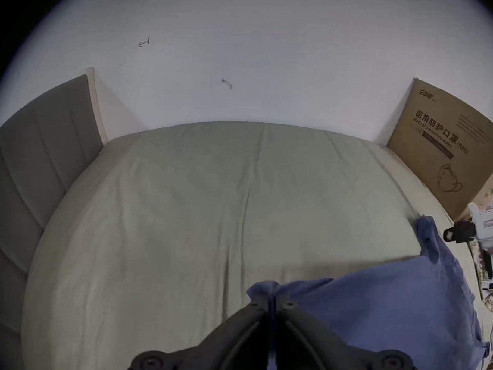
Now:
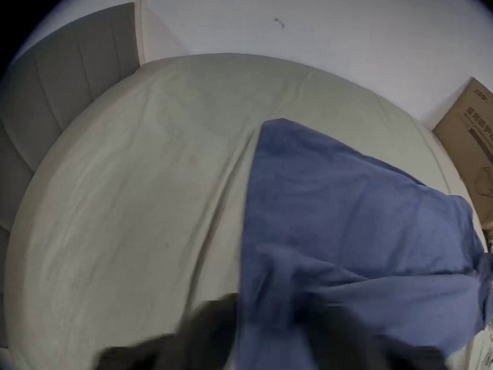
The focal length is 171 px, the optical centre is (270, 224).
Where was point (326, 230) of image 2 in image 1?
hidden
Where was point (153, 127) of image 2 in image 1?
[139, 251]
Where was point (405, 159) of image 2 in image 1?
[367, 208]
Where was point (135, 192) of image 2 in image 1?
[153, 327]
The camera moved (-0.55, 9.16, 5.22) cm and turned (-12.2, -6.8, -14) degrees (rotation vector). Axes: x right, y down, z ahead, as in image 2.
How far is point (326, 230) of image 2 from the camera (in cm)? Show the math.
Same point in image 1: hidden, so can't triangulate
Depth ≈ 17.4 cm
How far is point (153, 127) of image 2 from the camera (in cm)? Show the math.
Same point in image 1: (139, 251)
Lens distortion: too large to triangulate
Depth ≈ 19.3 cm
